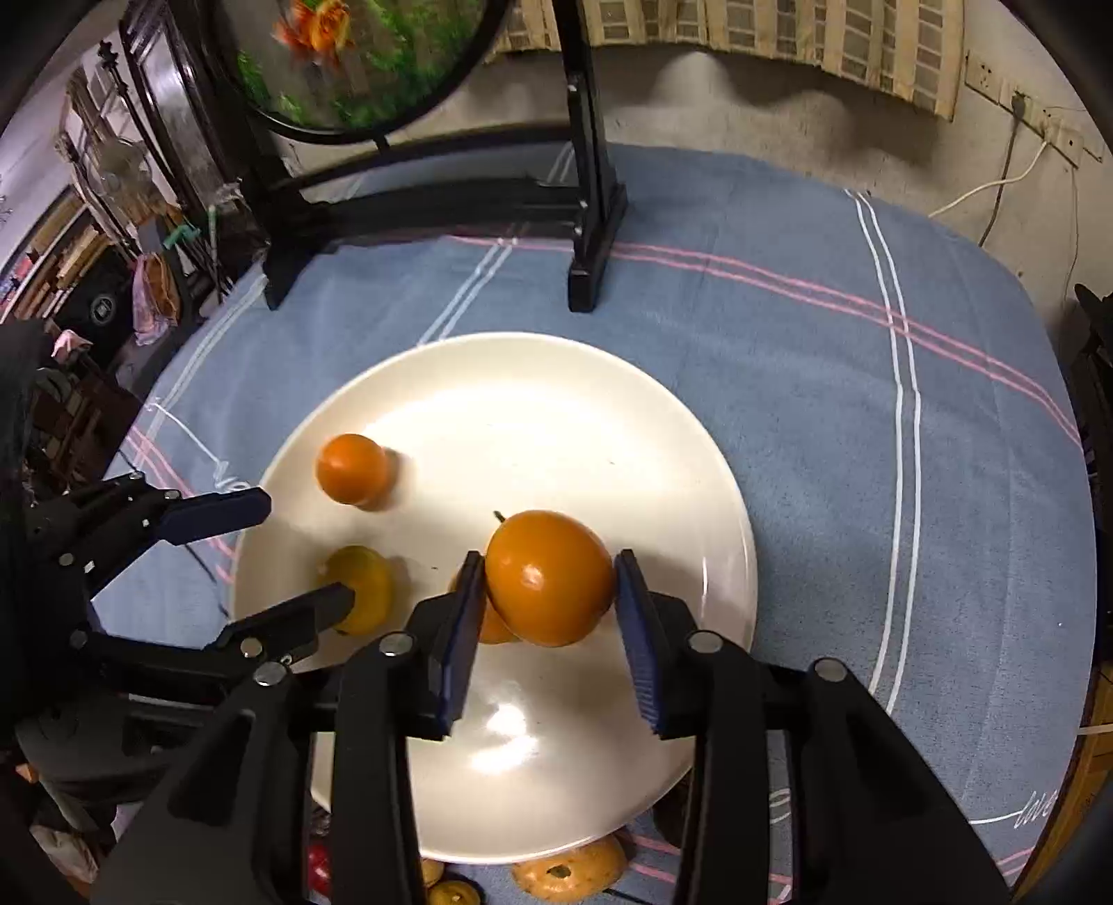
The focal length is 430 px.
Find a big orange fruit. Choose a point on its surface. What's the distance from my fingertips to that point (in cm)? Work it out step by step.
Where the fingertips would meet: at (554, 572), depth ≈ 12.9 cm
Big orange fruit: at (548, 576), depth ≈ 10.3 cm
Ahead = object depth - fingertip depth = 10.3 - 12.9 = -2.6 cm
Right of the fingertips ≈ -0.2 cm
Down from the fingertips ≈ -0.6 cm
Straight-line distance = √(ahead² + right² + down²) = √((-2.6)² + (-0.2)² + (-0.6)²) = 2.7 cm
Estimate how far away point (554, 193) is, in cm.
27.4
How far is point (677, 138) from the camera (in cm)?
70.4
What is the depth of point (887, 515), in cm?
16.2
